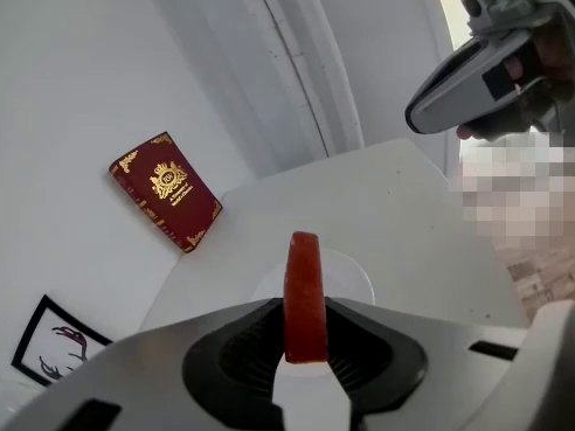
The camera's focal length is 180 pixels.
Operator: Does the width of the meat exceed 1 cm?
A. Yes
B. No
Robot: A. Yes
Operator: closest to cam between the meat and the plate?
A. the meat
B. the plate
Robot: A. the meat
Operator: Between the plate at pixel (354, 278) and the meat at pixel (303, 293), what's the distance?
A. 18.1 cm
B. 12.7 cm
Robot: B. 12.7 cm
